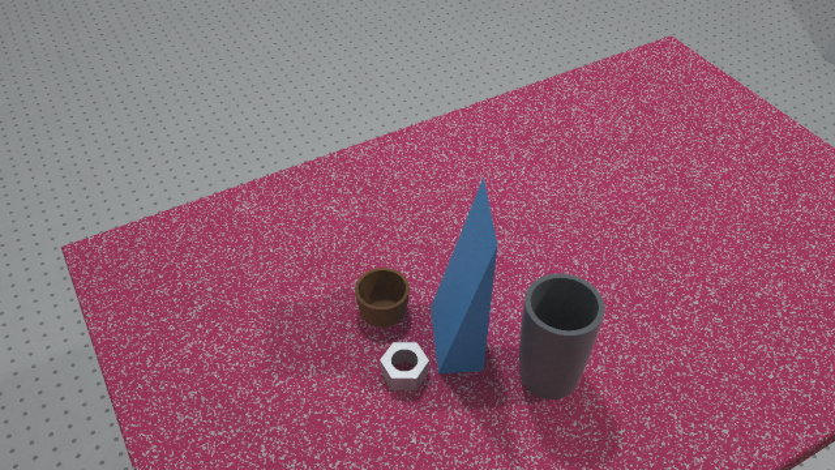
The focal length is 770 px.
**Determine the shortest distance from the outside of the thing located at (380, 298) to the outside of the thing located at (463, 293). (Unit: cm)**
2.4 centimetres

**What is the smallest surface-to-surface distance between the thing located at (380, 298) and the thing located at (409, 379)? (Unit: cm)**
3.1 centimetres

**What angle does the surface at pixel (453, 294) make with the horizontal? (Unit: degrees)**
76 degrees

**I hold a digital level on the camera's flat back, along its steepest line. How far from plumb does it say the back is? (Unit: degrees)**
46 degrees

